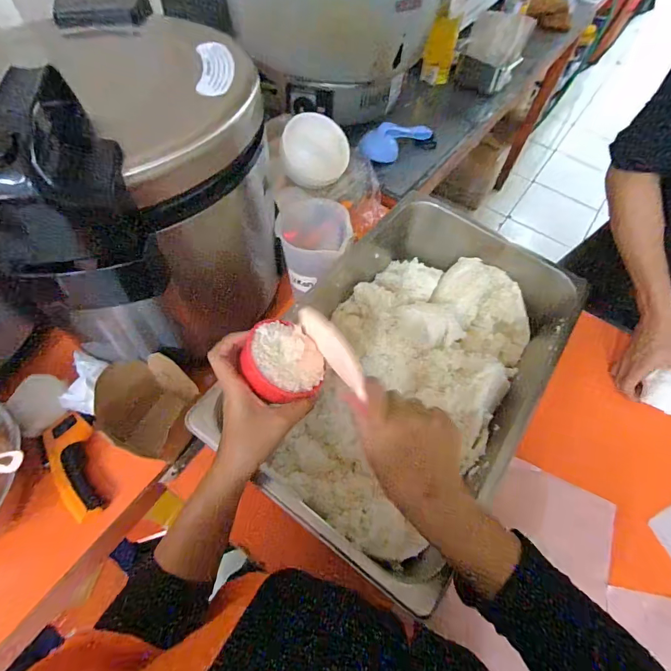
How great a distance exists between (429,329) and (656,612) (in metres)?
0.461

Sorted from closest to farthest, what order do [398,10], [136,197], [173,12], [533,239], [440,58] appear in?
[136,197] → [398,10] → [173,12] → [440,58] → [533,239]

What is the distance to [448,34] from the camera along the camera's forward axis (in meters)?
1.066

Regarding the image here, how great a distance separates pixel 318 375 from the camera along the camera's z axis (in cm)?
40.9

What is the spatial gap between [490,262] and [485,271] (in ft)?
0.139

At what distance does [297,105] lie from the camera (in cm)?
89.8

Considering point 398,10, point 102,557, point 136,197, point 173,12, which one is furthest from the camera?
point 173,12

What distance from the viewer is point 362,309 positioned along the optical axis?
2.093 feet

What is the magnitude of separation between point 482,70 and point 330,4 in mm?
554

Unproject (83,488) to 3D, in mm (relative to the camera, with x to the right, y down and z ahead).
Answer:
(-338, 206, 532)

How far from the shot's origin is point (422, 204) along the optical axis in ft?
2.181

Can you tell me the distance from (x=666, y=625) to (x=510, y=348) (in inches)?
15.76

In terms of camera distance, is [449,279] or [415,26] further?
[415,26]

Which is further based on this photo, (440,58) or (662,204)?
(440,58)

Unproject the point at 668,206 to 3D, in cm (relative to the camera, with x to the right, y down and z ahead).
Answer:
(53.7, -20.8, 63.9)

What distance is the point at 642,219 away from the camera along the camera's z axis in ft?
2.073

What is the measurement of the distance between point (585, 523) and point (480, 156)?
6.209 ft

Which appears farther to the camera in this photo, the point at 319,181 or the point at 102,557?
the point at 319,181

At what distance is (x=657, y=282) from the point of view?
62.4 centimetres

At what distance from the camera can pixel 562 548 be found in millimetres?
551

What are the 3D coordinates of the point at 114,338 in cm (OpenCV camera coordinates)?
(-33.5, 0.4, 60.1)

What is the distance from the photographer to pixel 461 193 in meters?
2.070

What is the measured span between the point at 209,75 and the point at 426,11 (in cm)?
62.1
